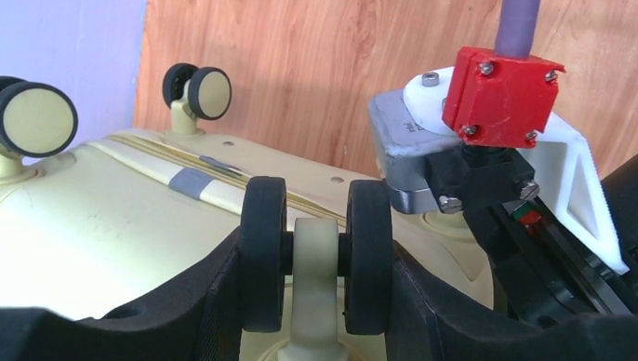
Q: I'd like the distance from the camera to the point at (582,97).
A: 33.1 cm
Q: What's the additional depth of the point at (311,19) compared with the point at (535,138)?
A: 34.9 cm
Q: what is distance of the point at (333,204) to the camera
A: 26.6 cm
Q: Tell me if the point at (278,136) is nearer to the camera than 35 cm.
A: No
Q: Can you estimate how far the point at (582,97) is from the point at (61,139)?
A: 41.9 cm
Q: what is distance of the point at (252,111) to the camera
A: 49.9 cm
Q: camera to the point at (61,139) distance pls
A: 30.7 cm
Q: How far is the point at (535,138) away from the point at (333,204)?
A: 17.6 cm
